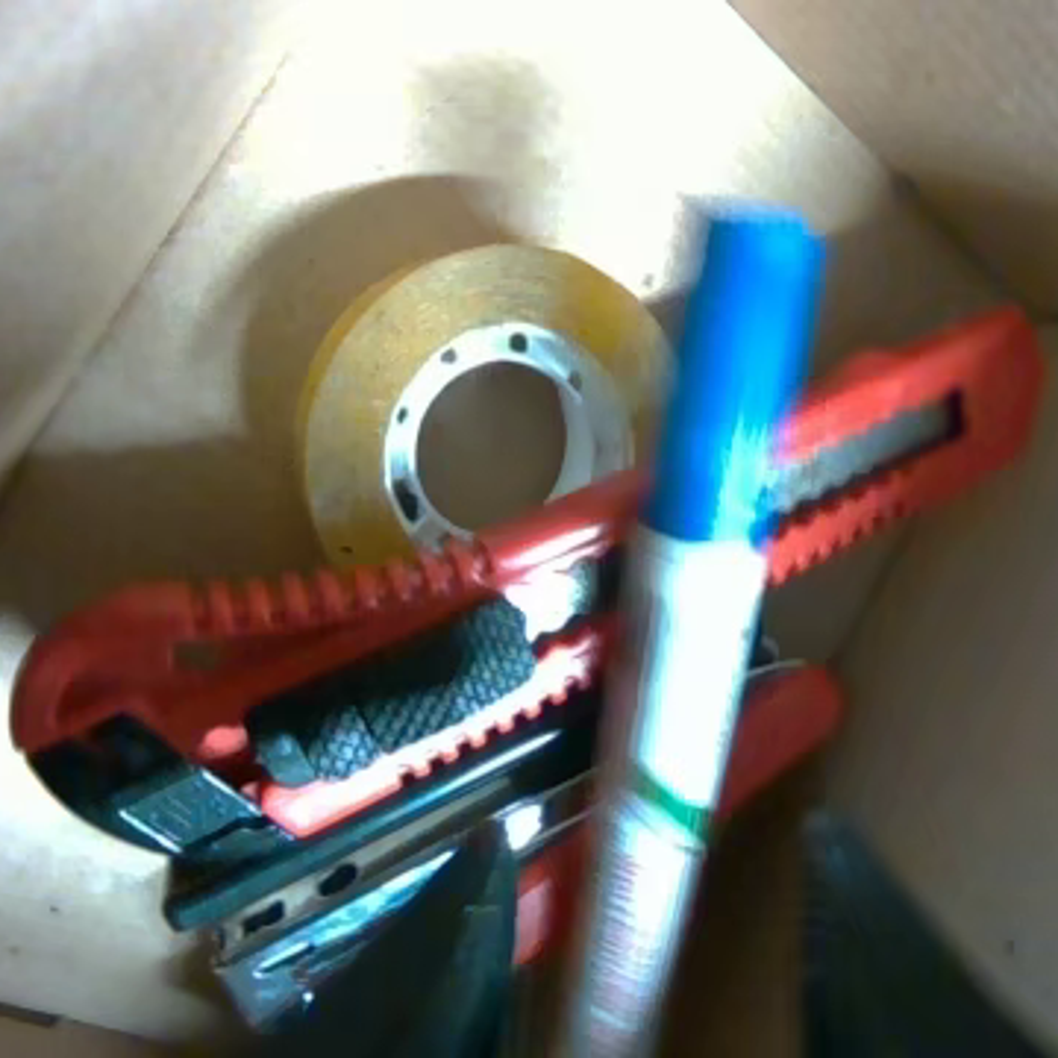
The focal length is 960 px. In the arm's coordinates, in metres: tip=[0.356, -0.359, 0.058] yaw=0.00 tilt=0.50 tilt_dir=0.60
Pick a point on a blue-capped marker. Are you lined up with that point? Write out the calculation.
Blue-capped marker: at (692, 553)
Spot straight below the gripper: (516, 729)
Gap right in the image ≈ 0.016 m
Gap up in the image ≈ 0.026 m
Image right, in the arm's axes = (cos(yaw), sin(yaw)) = (cos(0.00), sin(0.00)) = (1.000, 0.000)
Image up, in the arm's axes = (-sin(yaw), cos(yaw)) = (0.000, 1.000)
Move = gap right * image right + gap up * image up = 0.016 * (1.000, 0.000) + 0.026 * (0.000, 1.000) = (0.016, 0.026) m
New position = tip + move = (0.356, -0.359) + (0.016, 0.026) = (0.372, -0.333) m
Length of the move = sqrt(0.016^2 + 0.026^2) = 0.031 m
Lined up (within 0.02 m)? 0.031 >= 0.02, so no
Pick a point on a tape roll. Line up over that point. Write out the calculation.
Tape roll: at (492, 307)
Spot straight below the gripper: (516, 729)
Gap right in the image ≈ -0.001 m
Gap up in the image ≈ 0.056 m
Image right, in the arm's axes = (cos(yaw), sin(yaw)) = (cos(0.00), sin(0.00)) = (1.000, 0.000)
Image up, in the arm's axes = (-sin(yaw), cos(yaw)) = (0.000, 1.000)
Move = gap right * image right + gap up * image up = -0.001 * (1.000, 0.000) + 0.056 * (0.000, 1.000) = (-0.001, 0.056) m
New position = tip + move = (0.356, -0.359) + (-0.001, 0.056) = (0.355, -0.303) m
Length of the move = sqrt((-0.001)^2 + 0.056^2) = 0.056 m
Lined up before moving (within 0.02 m)? 0.056 >= 0.02, so no
